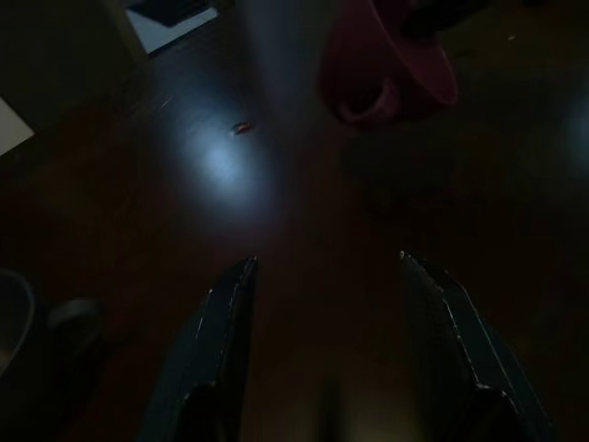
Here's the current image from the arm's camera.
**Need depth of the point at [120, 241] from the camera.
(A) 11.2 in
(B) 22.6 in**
(A) 11.2 in

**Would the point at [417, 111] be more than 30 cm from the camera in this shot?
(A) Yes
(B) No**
(B) No

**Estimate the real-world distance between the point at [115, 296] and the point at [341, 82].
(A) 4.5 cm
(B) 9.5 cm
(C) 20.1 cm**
(C) 20.1 cm

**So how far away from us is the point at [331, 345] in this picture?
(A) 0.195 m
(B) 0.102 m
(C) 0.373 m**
(A) 0.195 m

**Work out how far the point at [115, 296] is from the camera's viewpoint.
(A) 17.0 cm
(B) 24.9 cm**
(B) 24.9 cm

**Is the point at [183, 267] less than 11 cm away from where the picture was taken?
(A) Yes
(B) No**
(B) No

